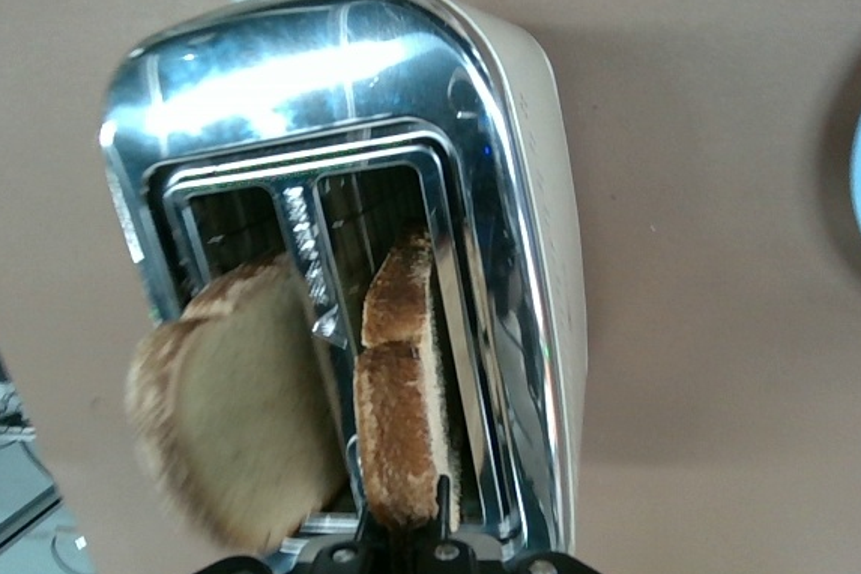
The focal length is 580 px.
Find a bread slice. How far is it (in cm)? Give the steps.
Pixel: (227, 409)
Endpoints: (203, 292), (261, 550)
Apparent size = sqrt((261 - 203)^2 + (550 - 292)^2) = 264 px
True size ≈ 9.6 cm
Distance from the camera = focal length * true size / apparent size = 580 * 9.6 / 264 = 21.1 cm
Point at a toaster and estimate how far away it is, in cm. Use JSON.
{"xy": [304, 120], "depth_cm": 18.0}
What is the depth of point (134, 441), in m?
0.517
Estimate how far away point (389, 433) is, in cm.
13.3
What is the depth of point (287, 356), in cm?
22.2
